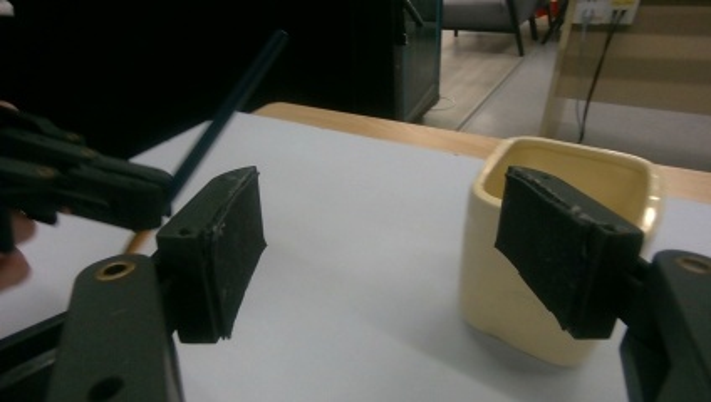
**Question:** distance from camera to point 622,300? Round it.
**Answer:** 7 centimeters

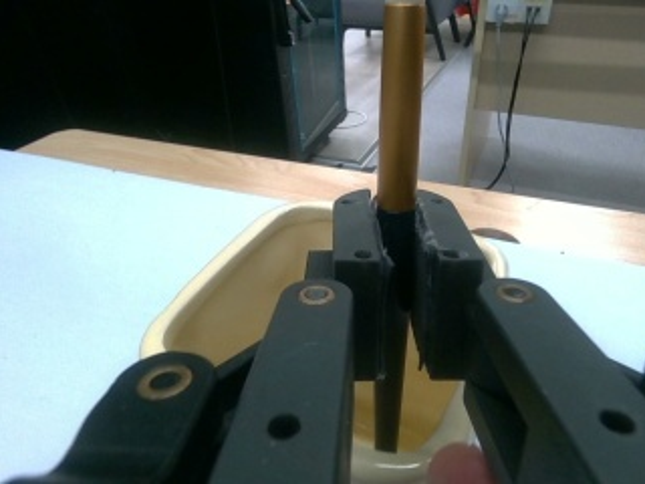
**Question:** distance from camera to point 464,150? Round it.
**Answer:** 153 centimeters

